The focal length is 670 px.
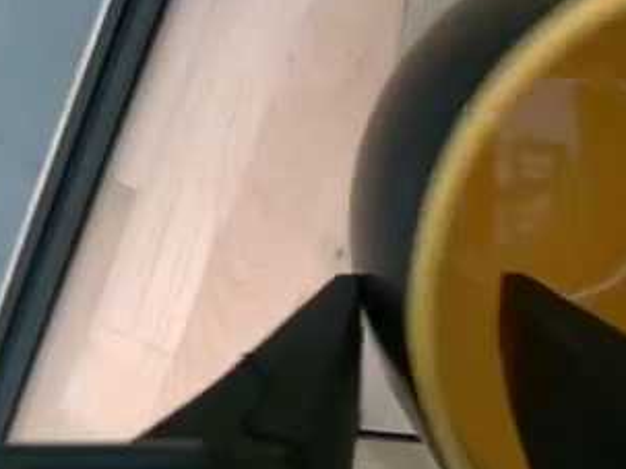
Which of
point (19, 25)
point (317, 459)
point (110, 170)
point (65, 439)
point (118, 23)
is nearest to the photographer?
point (317, 459)

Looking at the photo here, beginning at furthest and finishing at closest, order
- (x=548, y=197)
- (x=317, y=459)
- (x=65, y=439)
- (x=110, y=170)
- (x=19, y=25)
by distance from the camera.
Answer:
1. (x=19, y=25)
2. (x=65, y=439)
3. (x=110, y=170)
4. (x=548, y=197)
5. (x=317, y=459)

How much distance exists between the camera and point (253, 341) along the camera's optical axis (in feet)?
1.157

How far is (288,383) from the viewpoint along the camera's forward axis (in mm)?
71

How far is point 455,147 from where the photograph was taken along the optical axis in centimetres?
7.2

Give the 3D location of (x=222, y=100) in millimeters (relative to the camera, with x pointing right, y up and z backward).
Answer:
(-43, 65, -326)

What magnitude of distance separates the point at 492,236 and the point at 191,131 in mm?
197

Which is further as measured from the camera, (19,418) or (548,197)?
(19,418)

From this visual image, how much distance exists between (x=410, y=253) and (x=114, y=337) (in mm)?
307

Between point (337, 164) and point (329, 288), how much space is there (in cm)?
23.1

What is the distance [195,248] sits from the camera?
1.129ft

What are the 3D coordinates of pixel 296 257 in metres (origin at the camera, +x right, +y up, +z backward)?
(-0.007, -0.011, -0.340)

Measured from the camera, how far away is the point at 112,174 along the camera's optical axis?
1.115 ft

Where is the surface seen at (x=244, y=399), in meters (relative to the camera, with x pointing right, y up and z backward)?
(-0.006, -0.016, -0.067)

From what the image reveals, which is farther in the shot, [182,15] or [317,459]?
[182,15]

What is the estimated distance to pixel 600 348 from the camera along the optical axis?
7.6 centimetres

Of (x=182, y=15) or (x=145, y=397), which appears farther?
(x=145, y=397)

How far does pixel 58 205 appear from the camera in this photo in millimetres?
332

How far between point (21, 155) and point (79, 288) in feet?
2.940

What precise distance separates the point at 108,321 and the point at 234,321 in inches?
2.57

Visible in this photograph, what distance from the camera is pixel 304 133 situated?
325 millimetres

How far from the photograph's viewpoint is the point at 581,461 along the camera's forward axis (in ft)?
0.245

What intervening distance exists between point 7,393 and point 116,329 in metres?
0.063
